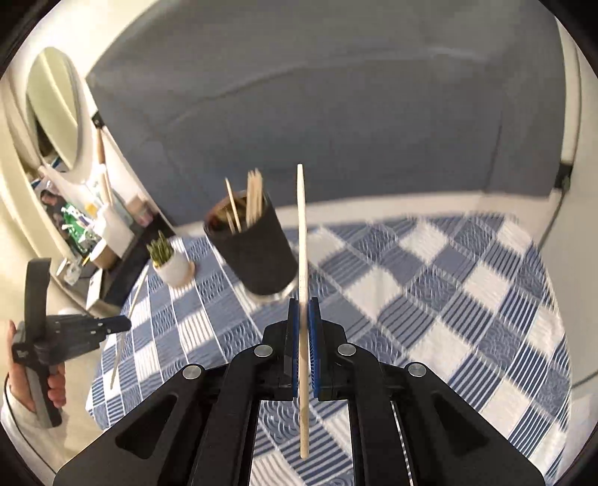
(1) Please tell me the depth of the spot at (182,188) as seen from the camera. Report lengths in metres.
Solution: About 0.564 metres.
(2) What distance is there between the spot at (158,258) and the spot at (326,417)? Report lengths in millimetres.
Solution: About 444 millimetres.
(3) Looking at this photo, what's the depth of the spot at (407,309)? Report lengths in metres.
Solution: About 0.308 metres.
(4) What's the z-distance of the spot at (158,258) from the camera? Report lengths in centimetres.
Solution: About 43.9 centimetres.
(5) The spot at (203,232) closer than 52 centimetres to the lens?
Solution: Nope.
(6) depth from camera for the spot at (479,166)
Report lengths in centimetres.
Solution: About 35.3 centimetres.
